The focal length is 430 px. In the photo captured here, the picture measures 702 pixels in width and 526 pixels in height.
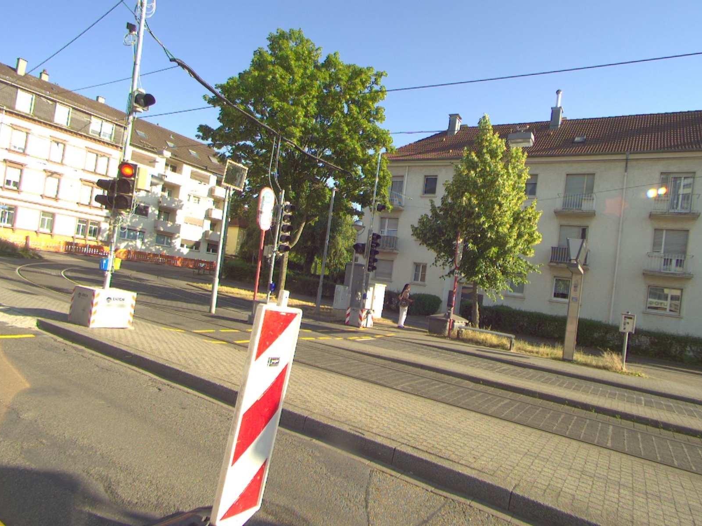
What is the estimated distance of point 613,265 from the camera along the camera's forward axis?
22582mm

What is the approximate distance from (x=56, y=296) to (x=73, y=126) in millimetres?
39666

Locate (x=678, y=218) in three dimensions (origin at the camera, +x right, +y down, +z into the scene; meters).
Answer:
(16.49, -2.19, 20.90)

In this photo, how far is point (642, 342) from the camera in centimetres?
1835

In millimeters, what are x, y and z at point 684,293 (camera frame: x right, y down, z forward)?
(16783, 1491, 20723)

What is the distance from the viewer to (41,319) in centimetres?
759

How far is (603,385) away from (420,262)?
755 inches

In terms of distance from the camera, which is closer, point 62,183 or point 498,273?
point 498,273

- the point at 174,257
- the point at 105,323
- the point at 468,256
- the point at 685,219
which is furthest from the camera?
the point at 174,257

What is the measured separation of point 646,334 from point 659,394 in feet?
34.0

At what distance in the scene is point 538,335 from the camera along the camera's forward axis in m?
20.7

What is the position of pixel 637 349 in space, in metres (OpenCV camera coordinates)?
(12.76, 3.71, 18.40)

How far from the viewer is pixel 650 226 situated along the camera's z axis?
21829 mm

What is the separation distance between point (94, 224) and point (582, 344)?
46934 millimetres

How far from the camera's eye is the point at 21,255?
25.7 metres

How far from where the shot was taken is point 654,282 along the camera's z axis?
2147 cm

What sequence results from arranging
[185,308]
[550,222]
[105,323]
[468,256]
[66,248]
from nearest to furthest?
[105,323]
[185,308]
[468,256]
[550,222]
[66,248]

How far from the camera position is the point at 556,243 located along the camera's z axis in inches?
956

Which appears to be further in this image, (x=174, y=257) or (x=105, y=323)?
(x=174, y=257)

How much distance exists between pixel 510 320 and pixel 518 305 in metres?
4.32

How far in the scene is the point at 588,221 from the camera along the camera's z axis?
2350 cm

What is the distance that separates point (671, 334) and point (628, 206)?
6.76 meters

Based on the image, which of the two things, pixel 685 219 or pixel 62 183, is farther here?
pixel 62 183
